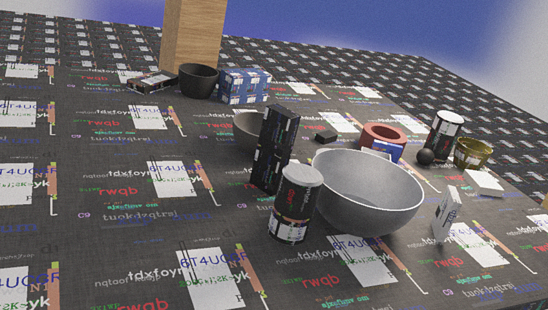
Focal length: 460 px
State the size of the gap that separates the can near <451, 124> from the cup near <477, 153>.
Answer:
about 1.0 cm
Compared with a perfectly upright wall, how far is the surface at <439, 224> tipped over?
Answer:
about 1°
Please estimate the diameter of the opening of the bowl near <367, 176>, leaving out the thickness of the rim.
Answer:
about 20.1 cm
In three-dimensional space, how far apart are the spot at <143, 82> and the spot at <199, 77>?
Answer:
about 14.2 cm
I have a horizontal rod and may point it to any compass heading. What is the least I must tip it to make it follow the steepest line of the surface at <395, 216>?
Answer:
about 87°
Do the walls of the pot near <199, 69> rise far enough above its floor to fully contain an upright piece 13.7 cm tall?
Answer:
no
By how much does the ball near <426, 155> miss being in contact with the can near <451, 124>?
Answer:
about 1.2 cm
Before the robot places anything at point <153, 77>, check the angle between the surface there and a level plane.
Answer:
about 0°
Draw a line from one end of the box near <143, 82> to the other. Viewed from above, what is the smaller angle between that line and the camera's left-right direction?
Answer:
about 64°
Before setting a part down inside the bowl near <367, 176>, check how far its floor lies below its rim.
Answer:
about 8.2 cm
